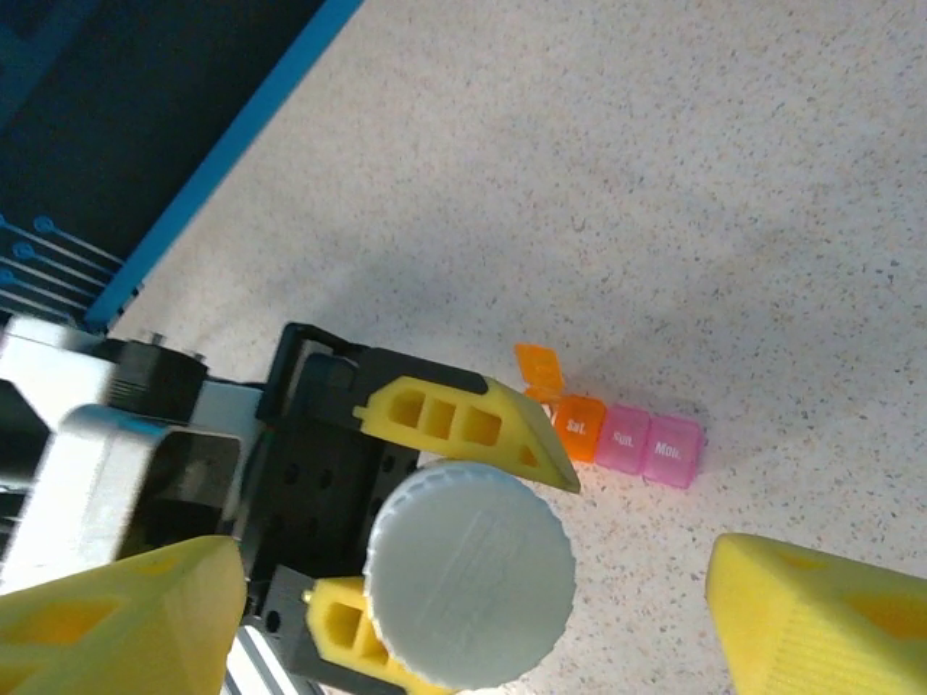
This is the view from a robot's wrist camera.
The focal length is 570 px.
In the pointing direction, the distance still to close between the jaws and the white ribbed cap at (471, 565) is 1.1 centimetres.
